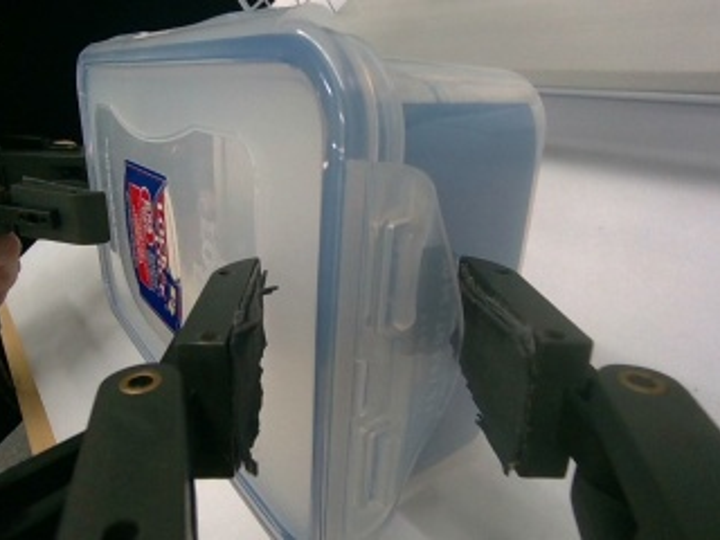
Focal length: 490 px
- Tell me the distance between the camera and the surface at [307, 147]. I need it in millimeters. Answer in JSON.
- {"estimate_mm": 92}
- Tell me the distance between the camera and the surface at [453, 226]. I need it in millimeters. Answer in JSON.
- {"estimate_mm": 111}
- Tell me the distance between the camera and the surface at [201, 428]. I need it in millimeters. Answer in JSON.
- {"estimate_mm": 69}
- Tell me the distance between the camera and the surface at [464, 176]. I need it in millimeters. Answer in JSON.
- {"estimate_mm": 108}
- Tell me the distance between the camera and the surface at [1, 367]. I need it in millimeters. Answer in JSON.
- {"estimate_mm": 374}
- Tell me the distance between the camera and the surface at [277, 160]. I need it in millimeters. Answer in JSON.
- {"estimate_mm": 104}
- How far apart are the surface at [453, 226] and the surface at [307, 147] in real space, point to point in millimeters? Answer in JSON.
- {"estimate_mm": 39}
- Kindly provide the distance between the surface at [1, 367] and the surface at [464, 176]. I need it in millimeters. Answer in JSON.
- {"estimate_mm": 425}
